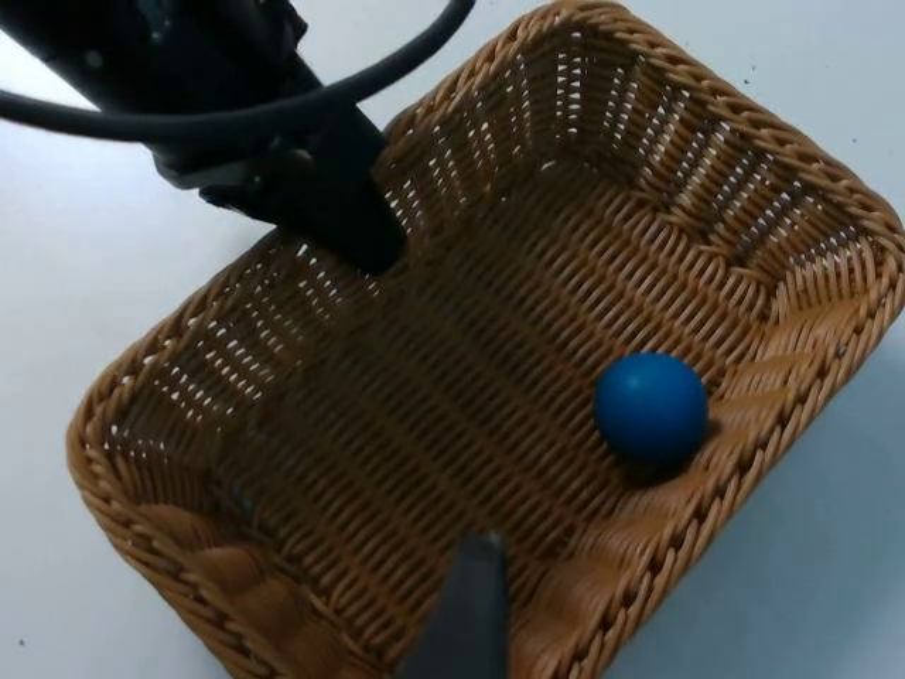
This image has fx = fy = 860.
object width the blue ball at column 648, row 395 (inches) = 1.7
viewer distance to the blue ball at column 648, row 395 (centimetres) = 33.6
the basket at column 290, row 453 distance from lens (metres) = 0.370
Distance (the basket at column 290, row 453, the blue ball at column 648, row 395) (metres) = 0.152
